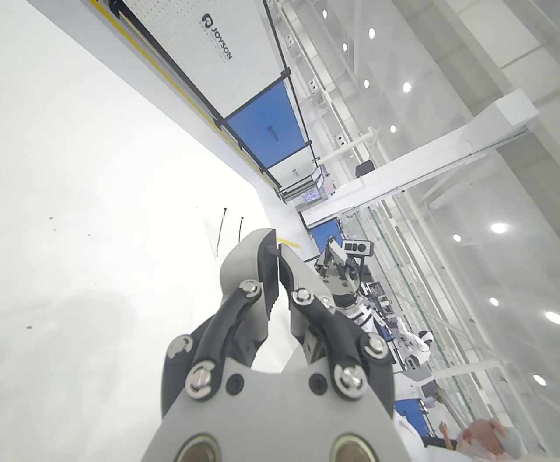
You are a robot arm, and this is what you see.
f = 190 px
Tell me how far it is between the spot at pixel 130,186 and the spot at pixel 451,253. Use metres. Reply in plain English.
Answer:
In the real scene, the spot at pixel 130,186 and the spot at pixel 451,253 are separated by 4.884 metres, point to point.
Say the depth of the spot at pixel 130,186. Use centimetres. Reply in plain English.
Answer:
The z-distance from the camera to the spot at pixel 130,186 is 25.7 centimetres.
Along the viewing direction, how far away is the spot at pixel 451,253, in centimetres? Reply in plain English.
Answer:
From the lens, the spot at pixel 451,253 is about 361.8 centimetres away.
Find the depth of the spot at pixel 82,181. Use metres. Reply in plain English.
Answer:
The distance between the lens and the spot at pixel 82,181 is 0.205 metres.
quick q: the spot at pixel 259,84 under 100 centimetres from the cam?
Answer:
no
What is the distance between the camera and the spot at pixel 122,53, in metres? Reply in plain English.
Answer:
Looking through the camera, the spot at pixel 122,53 is about 1.331 metres away.
